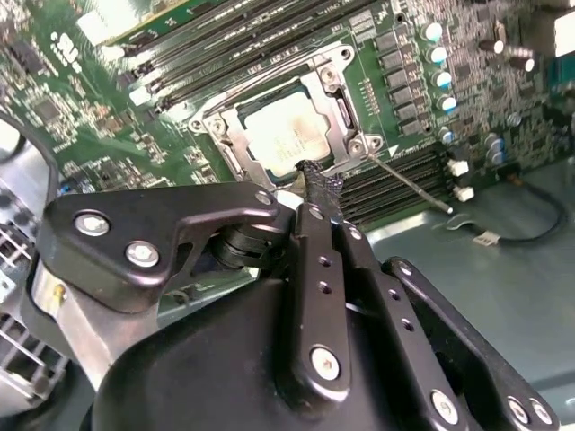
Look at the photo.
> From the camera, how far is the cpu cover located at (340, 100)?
201 millimetres
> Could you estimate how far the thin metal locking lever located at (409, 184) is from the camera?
229 millimetres
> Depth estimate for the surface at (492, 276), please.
191 millimetres
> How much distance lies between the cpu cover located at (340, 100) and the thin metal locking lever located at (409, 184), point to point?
72 millimetres
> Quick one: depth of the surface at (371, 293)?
92 millimetres
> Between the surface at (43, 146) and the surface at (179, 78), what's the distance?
92 millimetres
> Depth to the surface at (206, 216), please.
91 millimetres
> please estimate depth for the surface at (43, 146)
207 millimetres
